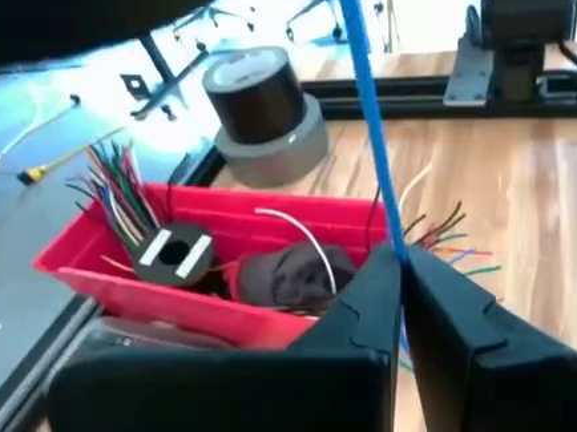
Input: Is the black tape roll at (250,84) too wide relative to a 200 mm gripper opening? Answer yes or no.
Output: No
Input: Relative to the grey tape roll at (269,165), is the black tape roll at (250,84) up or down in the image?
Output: Up
